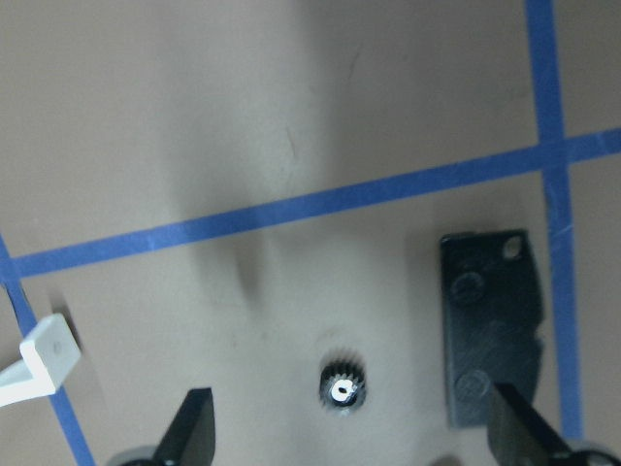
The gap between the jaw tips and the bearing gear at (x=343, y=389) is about 1.9 in.
